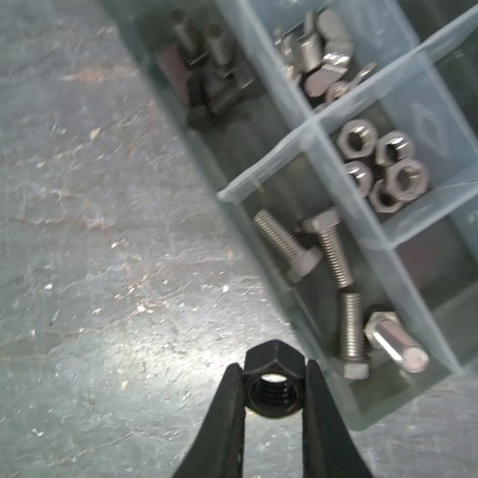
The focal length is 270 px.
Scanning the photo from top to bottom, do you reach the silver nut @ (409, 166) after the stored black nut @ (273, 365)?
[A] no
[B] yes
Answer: A
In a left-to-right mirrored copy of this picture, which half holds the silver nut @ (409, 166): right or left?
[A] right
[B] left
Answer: B
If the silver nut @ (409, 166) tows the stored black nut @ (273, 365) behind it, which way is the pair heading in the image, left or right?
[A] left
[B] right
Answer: B
